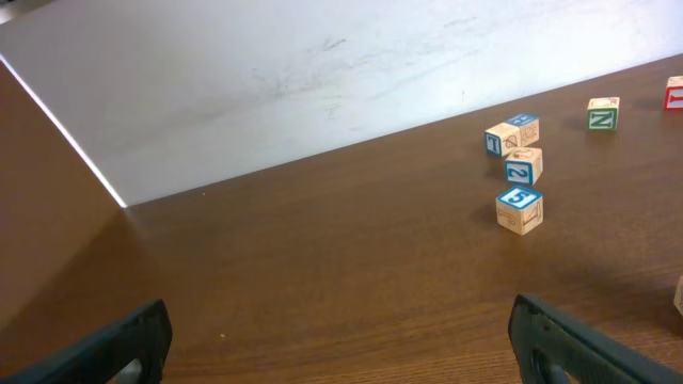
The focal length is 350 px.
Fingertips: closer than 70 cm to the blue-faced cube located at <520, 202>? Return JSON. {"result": true}
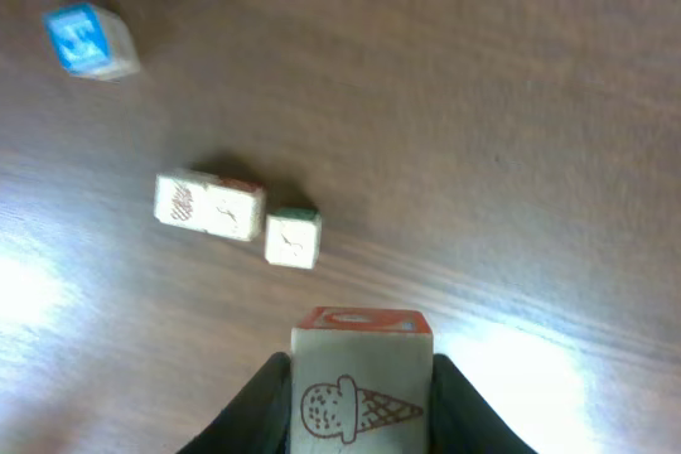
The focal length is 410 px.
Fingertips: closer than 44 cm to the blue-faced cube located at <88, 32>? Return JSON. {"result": true}
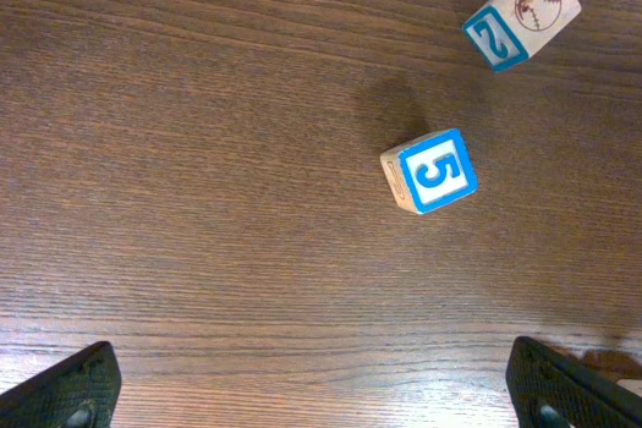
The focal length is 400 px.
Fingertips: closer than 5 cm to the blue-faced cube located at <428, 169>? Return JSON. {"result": false}
